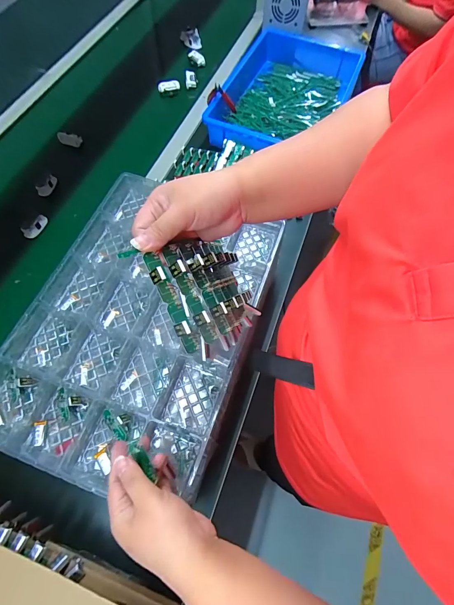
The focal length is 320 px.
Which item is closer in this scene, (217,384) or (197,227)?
(197,227)

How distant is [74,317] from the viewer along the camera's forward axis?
0.480 m

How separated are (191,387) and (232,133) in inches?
22.40

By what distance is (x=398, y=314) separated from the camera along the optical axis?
0.580 feet

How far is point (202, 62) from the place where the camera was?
934 millimetres

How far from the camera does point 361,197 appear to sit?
231 mm

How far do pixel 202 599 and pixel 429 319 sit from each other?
25.8 centimetres

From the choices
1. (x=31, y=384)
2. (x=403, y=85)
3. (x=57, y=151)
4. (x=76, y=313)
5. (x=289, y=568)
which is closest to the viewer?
(x=403, y=85)

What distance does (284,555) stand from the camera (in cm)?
112.1

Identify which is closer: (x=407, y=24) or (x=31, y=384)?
(x=31, y=384)

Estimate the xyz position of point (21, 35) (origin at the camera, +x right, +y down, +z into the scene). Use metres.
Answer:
(-0.717, -0.930, 1.098)

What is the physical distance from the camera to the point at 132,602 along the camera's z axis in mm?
341

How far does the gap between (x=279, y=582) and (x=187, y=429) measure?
0.645 ft

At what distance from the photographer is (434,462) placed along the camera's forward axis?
0.473ft

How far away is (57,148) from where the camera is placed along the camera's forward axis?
0.788m

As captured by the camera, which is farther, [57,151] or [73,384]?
[57,151]

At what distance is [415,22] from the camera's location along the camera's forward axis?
1145 millimetres

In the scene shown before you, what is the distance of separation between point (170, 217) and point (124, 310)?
263 millimetres

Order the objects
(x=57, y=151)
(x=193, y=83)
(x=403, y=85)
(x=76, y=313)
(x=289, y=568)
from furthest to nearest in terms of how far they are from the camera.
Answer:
1. (x=289, y=568)
2. (x=193, y=83)
3. (x=57, y=151)
4. (x=76, y=313)
5. (x=403, y=85)

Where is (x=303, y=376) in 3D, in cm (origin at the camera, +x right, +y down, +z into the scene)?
(7.7, 7.5, 31.6)

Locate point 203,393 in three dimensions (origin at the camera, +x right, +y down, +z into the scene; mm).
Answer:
(-33, 127, 441)

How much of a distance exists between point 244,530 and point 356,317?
1261 mm

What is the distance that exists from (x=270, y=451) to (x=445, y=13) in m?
1.573
